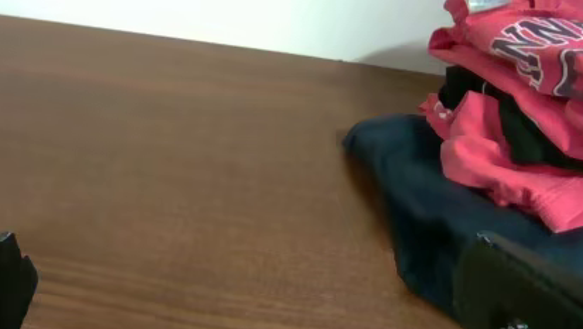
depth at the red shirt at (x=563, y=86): 0.314 m
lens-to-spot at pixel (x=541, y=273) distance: 0.080 m
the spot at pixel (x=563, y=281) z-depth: 0.077 m
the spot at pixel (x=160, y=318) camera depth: 0.275 m
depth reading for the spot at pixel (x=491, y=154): 0.341 m
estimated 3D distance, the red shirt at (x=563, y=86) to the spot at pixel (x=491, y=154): 0.062 m
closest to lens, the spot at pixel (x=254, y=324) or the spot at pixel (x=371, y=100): the spot at pixel (x=254, y=324)
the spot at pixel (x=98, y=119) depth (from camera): 0.426 m
